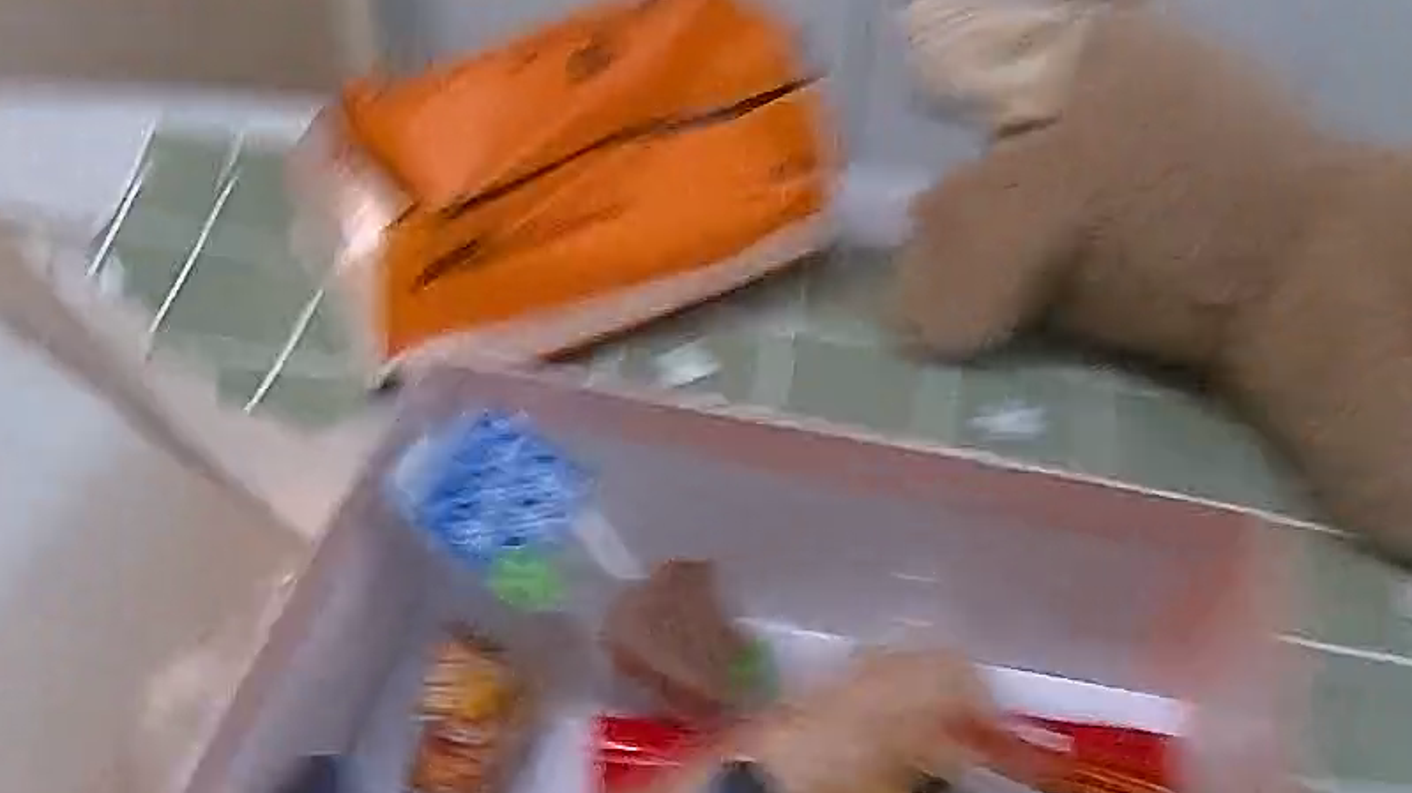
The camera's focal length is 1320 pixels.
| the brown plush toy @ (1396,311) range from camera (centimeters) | 30.3 |
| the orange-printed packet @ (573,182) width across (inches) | 3.6 |
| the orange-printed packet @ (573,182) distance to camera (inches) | 14.7 |
